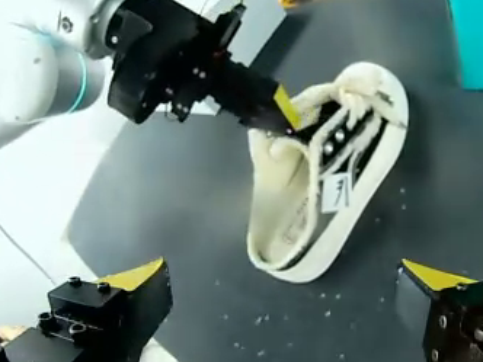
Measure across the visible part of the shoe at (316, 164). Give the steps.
Actual size ≈ 12.0 cm
Edges: (260, 130), (370, 198)
Size in pixels = √((370 - 260)² + (198 - 130)²) = 129 px
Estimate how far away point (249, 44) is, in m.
0.563
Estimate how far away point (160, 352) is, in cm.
115.8
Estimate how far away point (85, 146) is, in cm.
130.9
